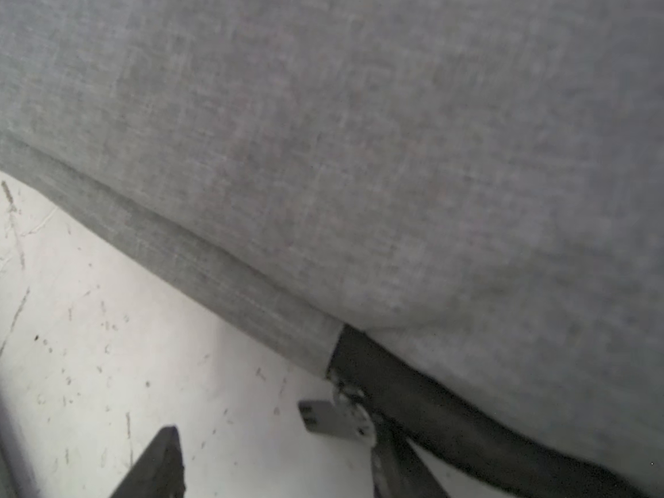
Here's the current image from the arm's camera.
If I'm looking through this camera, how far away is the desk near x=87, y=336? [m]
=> 0.131 m
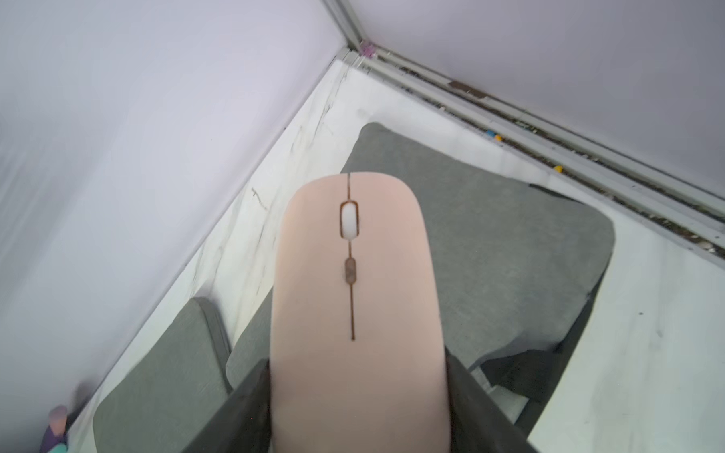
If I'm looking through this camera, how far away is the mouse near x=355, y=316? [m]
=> 0.083 m
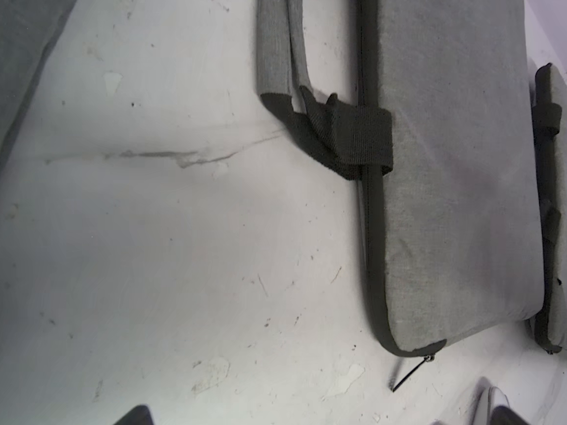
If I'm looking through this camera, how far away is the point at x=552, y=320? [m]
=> 0.360 m
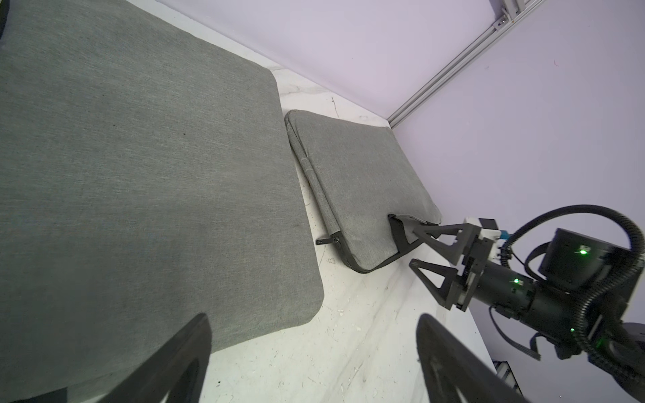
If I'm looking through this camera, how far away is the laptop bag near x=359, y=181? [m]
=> 0.442 m
